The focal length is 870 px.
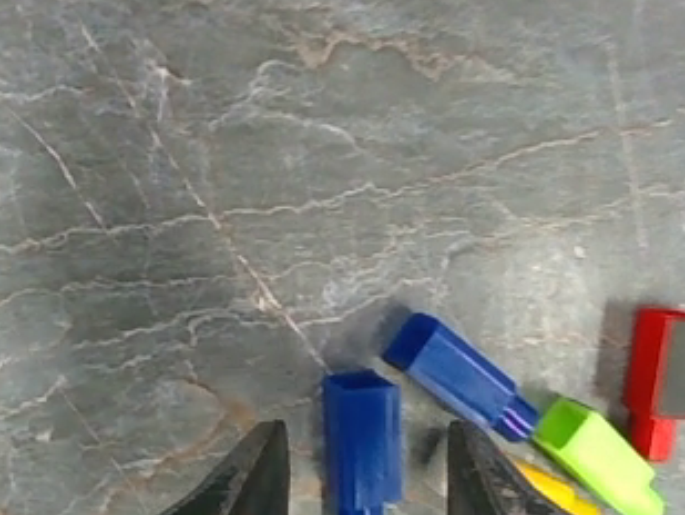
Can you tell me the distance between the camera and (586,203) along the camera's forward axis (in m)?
0.183

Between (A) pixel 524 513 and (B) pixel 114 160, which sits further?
(B) pixel 114 160

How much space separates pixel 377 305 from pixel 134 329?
1.83 inches

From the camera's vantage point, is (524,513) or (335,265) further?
(335,265)

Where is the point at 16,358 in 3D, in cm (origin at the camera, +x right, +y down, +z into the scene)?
(-5.5, 1.7, 14.8)

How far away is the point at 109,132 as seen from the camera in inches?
5.90

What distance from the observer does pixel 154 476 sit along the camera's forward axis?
0.519ft

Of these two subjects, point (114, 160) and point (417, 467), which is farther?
point (417, 467)

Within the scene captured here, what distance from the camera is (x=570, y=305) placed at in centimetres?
18.5

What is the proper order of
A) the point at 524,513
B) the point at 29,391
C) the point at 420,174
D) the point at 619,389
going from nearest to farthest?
the point at 524,513 → the point at 29,391 → the point at 420,174 → the point at 619,389

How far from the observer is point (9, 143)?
5.70 inches

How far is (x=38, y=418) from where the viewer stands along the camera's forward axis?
15.0 cm

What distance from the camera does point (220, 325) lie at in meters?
0.160

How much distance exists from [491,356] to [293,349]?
1.70 inches

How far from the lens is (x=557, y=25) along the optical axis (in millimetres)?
176

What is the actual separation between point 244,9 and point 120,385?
6.9 cm

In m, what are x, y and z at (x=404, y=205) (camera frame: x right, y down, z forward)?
(0.012, -0.010, 0.169)

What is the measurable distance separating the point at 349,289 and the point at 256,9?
5.3cm

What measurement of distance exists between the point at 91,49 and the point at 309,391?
0.072 meters

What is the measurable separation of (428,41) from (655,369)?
8.4 centimetres

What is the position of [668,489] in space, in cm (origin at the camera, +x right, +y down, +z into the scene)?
(7.8, 5.6, 20.0)

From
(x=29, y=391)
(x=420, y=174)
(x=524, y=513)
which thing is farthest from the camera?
(x=420, y=174)

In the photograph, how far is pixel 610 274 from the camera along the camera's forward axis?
0.615ft
